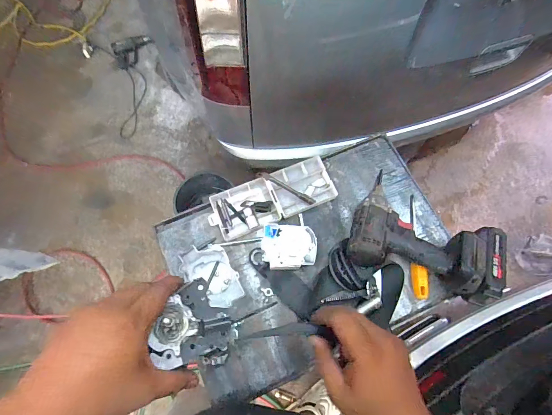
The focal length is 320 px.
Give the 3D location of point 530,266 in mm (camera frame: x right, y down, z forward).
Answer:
(1091, 252, 1363)

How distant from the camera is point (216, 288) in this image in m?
0.531

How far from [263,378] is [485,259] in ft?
1.240

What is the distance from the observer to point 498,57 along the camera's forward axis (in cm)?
94.9

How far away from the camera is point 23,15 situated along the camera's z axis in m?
1.956

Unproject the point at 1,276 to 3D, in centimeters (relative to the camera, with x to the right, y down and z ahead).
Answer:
(-85.0, 21.2, 98.5)

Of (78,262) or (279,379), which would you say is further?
(78,262)

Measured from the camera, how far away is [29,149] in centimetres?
160.2

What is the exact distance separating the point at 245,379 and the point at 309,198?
0.311m

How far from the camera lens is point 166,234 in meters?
0.563

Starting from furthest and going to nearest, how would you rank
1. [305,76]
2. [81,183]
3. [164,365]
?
[81,183] → [305,76] → [164,365]

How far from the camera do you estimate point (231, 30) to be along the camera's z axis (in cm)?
73.5

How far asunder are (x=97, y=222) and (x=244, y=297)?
122.3 centimetres

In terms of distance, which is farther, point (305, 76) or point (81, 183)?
point (81, 183)

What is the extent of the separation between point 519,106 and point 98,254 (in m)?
2.134

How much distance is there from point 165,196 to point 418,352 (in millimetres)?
1212

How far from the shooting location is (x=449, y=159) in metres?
1.530

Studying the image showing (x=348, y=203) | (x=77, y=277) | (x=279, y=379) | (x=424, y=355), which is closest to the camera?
(x=279, y=379)

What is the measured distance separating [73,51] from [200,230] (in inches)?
75.29

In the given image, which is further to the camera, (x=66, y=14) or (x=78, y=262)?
(x=66, y=14)

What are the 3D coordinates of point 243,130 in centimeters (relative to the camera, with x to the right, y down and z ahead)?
(-11.2, -26.6, 109.8)

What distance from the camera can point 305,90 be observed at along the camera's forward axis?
1.219 metres

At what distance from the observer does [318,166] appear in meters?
0.604
